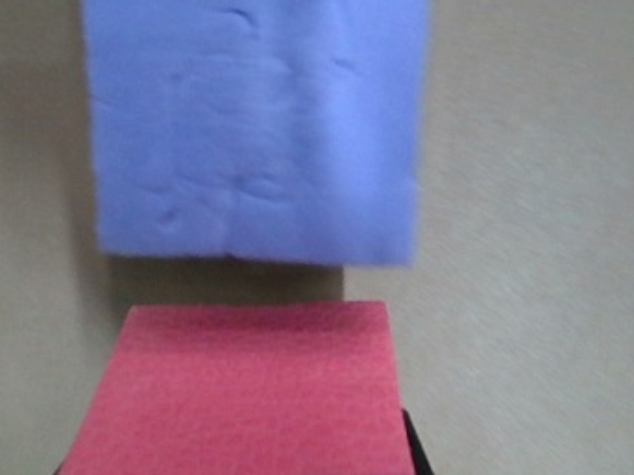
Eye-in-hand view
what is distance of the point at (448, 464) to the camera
Depth: 22.6 centimetres.
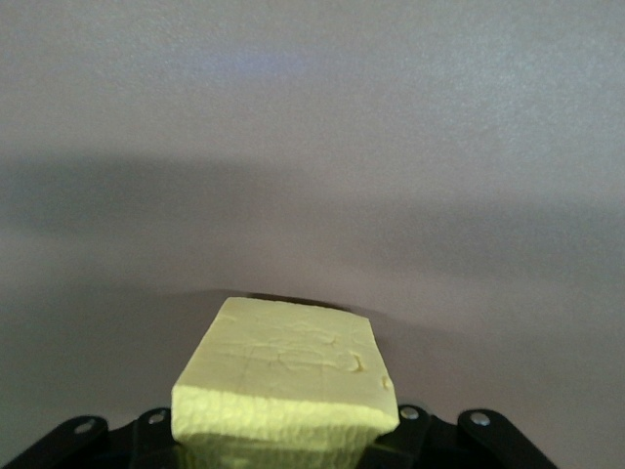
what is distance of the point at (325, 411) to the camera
Depth: 9.8 centimetres.
